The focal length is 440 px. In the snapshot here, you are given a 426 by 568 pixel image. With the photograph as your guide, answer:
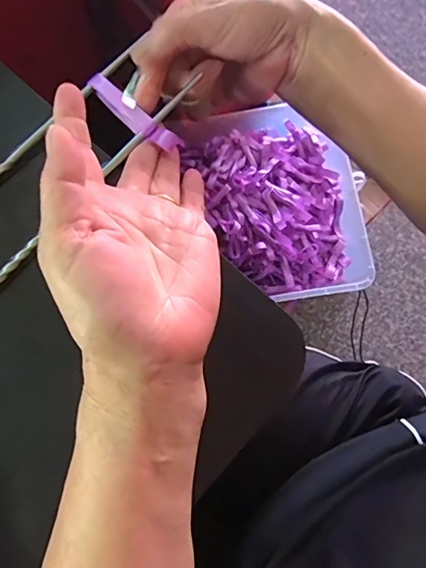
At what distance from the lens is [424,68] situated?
3.815 feet

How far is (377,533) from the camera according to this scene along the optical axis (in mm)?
250

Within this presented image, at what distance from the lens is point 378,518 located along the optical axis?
0.258m

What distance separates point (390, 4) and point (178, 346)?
1366 mm

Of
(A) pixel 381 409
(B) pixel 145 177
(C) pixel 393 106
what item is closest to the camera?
(B) pixel 145 177

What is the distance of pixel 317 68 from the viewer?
0.297 m

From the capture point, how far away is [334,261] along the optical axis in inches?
26.70

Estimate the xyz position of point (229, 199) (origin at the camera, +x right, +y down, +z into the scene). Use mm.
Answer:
(23, -121, 634)

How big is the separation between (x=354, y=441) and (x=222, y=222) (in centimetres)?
33.9

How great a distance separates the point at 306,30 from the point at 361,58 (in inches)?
1.65

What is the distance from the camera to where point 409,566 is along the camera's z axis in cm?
22.4

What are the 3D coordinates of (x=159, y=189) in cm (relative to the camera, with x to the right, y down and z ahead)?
(-3.0, -5.4, 25.2)

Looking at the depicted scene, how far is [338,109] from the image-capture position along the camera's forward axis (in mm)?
311

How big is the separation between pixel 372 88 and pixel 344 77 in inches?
0.79

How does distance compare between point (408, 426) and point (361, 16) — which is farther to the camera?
point (361, 16)

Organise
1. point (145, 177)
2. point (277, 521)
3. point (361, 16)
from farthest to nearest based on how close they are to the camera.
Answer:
1. point (361, 16)
2. point (277, 521)
3. point (145, 177)

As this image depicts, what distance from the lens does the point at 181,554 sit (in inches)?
8.24

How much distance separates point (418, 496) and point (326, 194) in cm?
51.0

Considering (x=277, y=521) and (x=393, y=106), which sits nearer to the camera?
(x=393, y=106)

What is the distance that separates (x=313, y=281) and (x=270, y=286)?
0.212 feet

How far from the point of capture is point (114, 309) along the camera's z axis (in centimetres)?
18.2

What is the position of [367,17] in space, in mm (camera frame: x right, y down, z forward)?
(417, -719, 1191)
